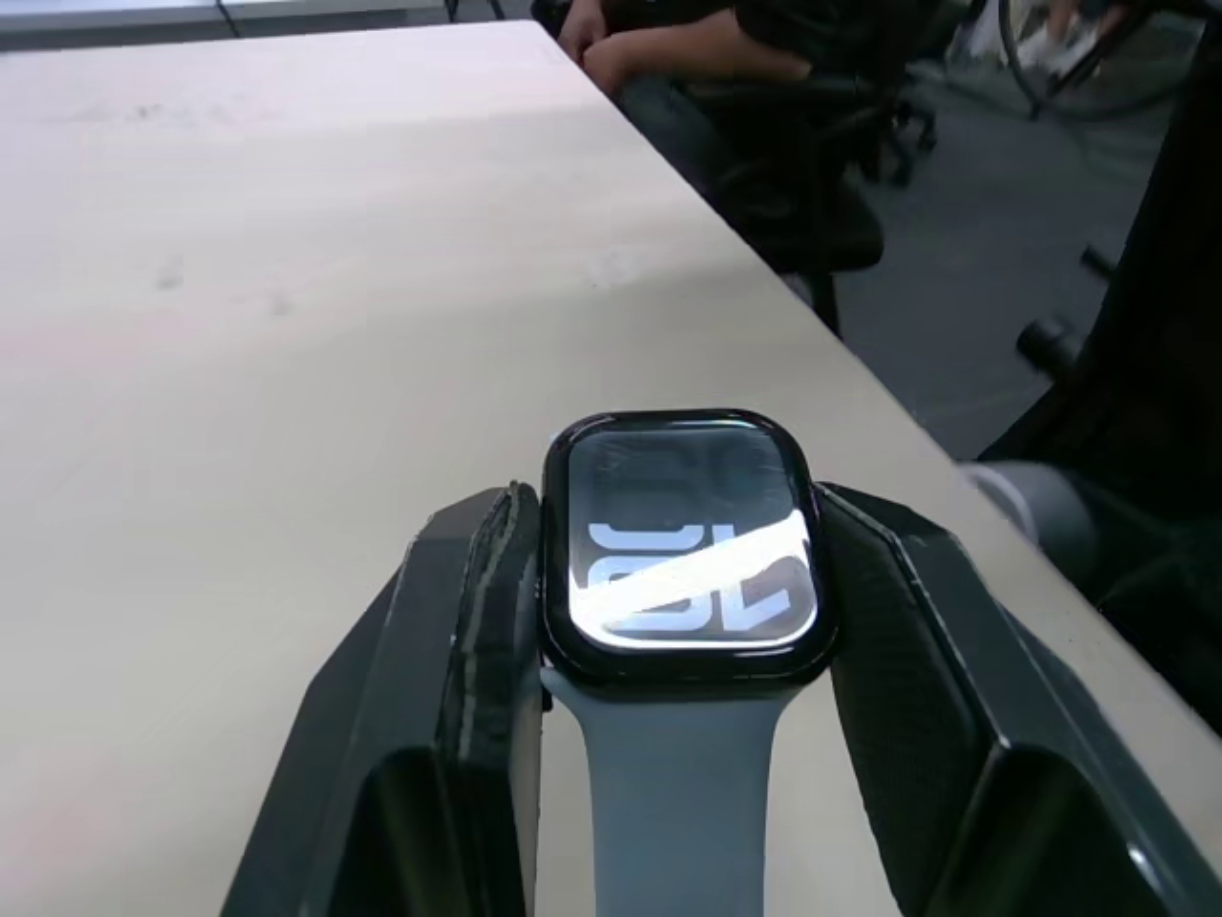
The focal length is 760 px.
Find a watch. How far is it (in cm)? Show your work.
Pixel: (690, 621)
Edges: (550, 662), (827, 662)
Size in pixels = 827 − 550 = 277 px
Real size ≈ 3.0 cm
Depth = focal length × real size / size in pixels = 760 × 3.0 / 277 = 8.2 cm
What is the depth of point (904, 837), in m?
0.069
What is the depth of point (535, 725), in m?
0.080
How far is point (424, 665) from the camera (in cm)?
6.1
